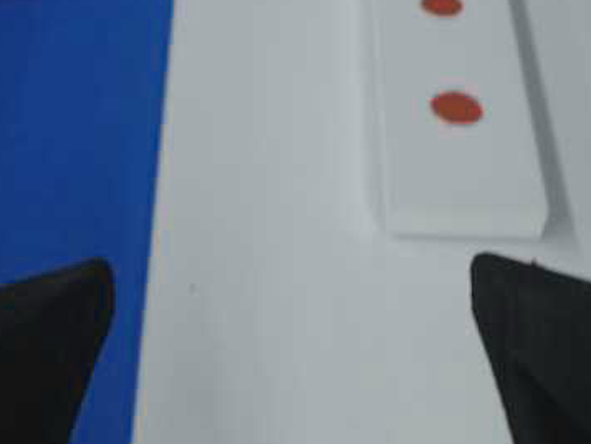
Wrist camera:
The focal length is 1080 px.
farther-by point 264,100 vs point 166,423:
0.084 meters
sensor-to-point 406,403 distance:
0.337 meters
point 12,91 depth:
0.414 meters
